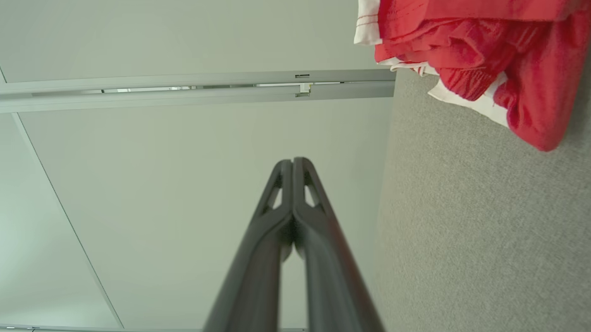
distance from pixel (407, 6) to pixel (493, 299) (mm) = 196
distance from pixel (413, 183) to pixel (544, 209) (mm) = 160
distance from pixel (398, 318) to pixel (447, 129) (mm) = 289
which nearer pixel (447, 129) vs pixel (427, 219) = pixel (447, 129)
pixel (398, 318) camera distance (mm) = 421
pixel (407, 6) camera distance (mm) = 170
